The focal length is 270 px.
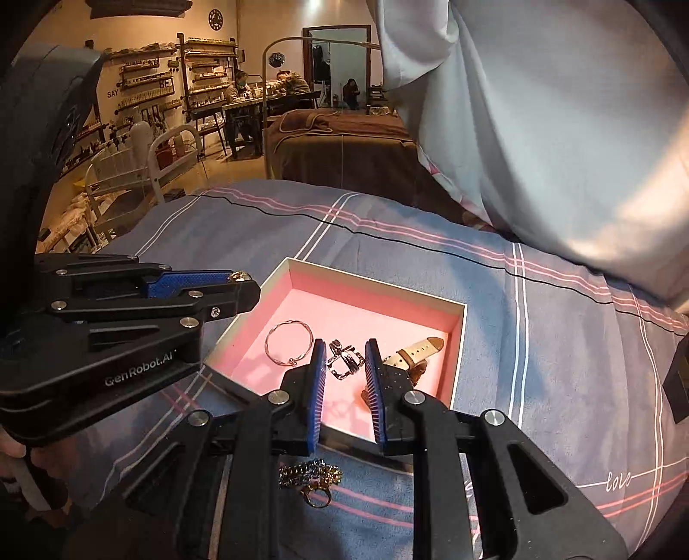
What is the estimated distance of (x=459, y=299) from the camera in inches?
11.81

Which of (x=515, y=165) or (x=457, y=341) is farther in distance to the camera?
(x=515, y=165)

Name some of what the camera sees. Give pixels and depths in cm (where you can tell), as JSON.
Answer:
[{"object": "pink-lined box", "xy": [459, 345], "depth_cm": 20.5}, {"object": "silver ring", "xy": [343, 360]}, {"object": "bangle", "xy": [289, 343]}]

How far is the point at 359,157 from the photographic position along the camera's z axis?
1.02 m

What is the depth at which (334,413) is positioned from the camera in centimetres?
21.1

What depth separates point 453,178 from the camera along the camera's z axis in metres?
0.46

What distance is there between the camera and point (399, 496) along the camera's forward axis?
153mm

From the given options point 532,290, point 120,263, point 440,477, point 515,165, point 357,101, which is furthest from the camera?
point 357,101

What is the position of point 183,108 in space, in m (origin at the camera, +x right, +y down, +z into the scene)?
(-2.261, -2.399, 2.641)

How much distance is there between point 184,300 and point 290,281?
21.5 cm

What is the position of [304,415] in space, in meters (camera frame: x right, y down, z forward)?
(-0.012, 0.041, 0.071)

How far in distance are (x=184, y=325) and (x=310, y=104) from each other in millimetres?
4127

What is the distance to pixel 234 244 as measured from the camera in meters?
0.38

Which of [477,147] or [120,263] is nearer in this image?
[120,263]

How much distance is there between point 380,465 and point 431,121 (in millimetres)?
513

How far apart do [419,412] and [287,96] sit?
3.79 metres

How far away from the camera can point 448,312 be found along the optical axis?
0.25 m

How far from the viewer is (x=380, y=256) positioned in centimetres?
35.6
